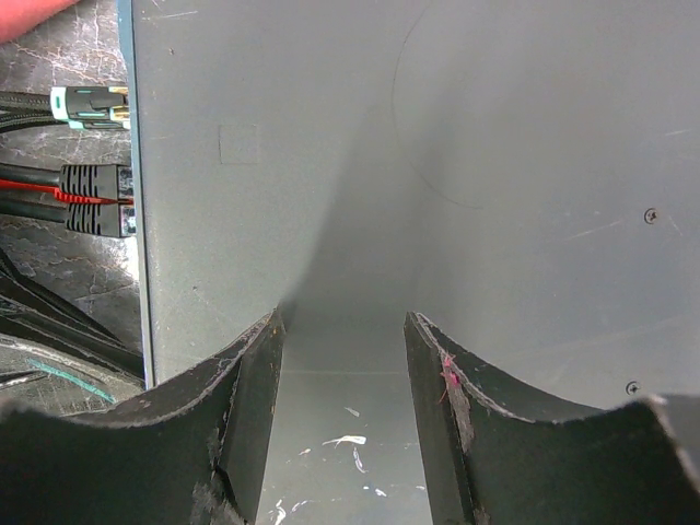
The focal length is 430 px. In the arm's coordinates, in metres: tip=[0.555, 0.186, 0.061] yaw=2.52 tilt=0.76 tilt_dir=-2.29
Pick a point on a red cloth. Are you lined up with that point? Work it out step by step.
Red cloth: pixel (20, 21)
Spot straight below the gripper: (340, 318)
Gap right in the image ~ -0.122 m
Gap up in the image ~ 0.114 m
Image right, in the arm's axes = (cos(yaw), sin(yaw)) = (cos(2.52), sin(2.52)) = (-0.813, 0.582)
Image up, in the arm's axes = (-sin(yaw), cos(yaw)) = (-0.582, -0.813)
Move = gap right * image right + gap up * image up = -0.122 * (-0.813, 0.582) + 0.114 * (-0.582, -0.813) = (0.033, -0.164) m
Goal = tip + move = (0.555, 0.186) + (0.033, -0.164) = (0.588, 0.022) m
Length of the move = sqrt(0.033**2 + (-0.164)**2) = 0.167 m
Lined up (within 0.02 m)? 0.167 >= 0.02, so no
